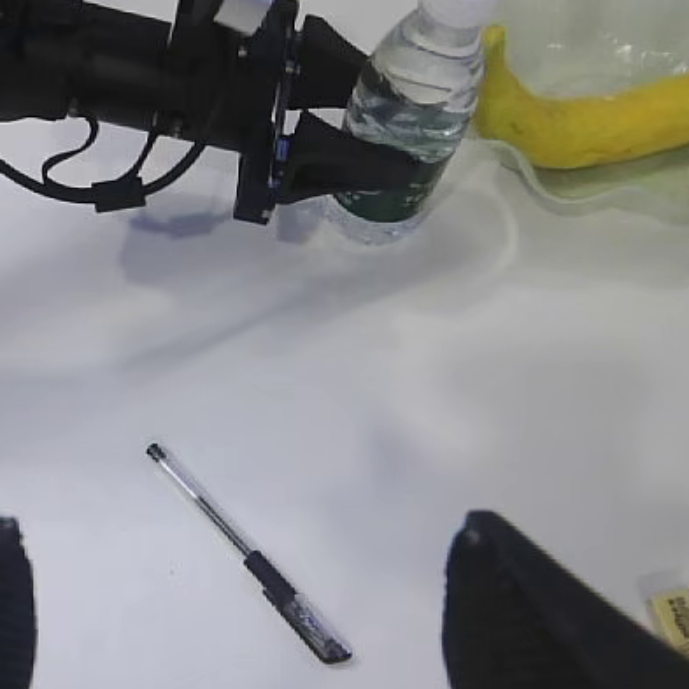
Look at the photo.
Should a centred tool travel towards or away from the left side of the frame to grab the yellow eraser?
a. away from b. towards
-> a. away from
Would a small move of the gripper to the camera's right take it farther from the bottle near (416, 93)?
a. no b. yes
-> a. no
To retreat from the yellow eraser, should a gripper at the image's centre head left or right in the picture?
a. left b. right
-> a. left
